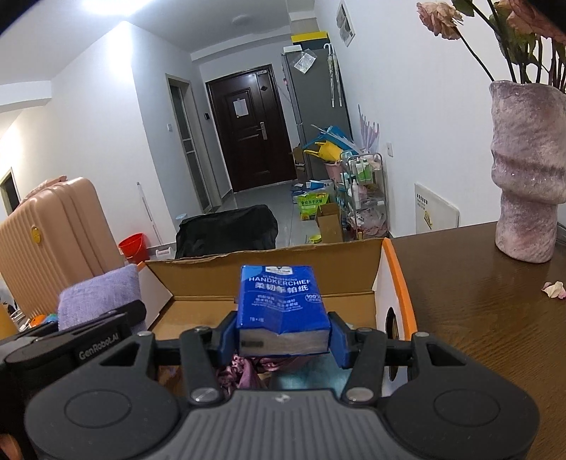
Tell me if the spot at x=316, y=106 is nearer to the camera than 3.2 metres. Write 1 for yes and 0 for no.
1

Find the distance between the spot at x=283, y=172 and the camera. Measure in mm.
About 4401 millimetres.

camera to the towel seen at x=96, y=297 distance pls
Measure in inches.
Approximately 6.8 inches.

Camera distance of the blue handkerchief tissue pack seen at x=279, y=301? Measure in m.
Maybe 0.129 metres.

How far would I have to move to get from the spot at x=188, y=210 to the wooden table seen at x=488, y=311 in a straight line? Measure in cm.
314.8 centimetres

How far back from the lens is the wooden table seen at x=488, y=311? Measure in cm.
The wooden table seen at x=488, y=311 sits about 21.1 centimetres away.

